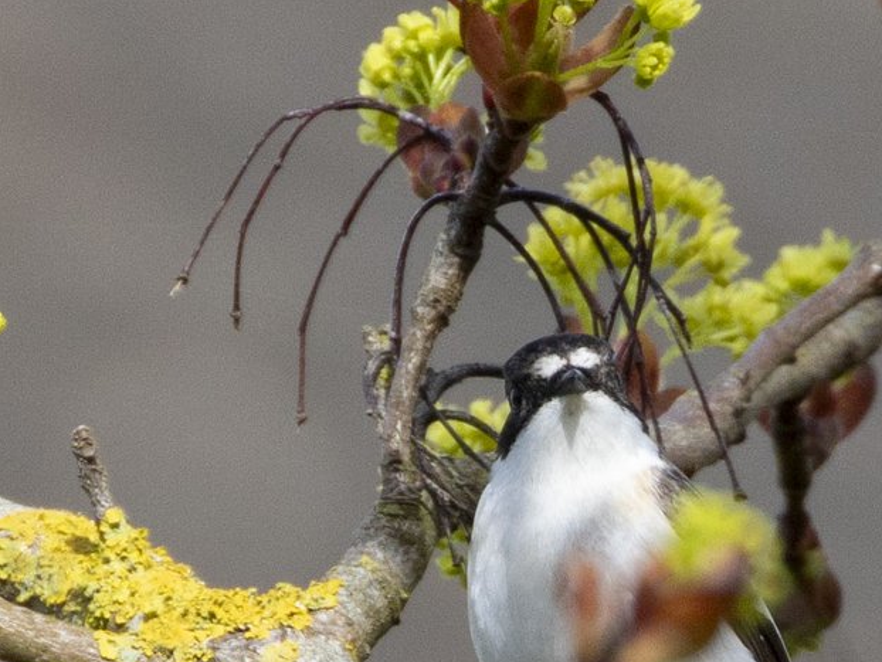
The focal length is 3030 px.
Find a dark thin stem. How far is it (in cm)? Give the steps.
Position in the image: (325, 267)
Endpoints: (298, 420), (420, 133)
Apparent size = sqrt((420 - 298)^2 + (420 - 133)^2) = 312 px
Actual size ≈ 4.8 cm
Depth = focal length * actual size / apparent size = 3030 * 4.8 / 312 = 46.6 cm
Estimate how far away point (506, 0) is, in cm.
41.0
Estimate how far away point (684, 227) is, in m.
0.50
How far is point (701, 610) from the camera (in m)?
0.27
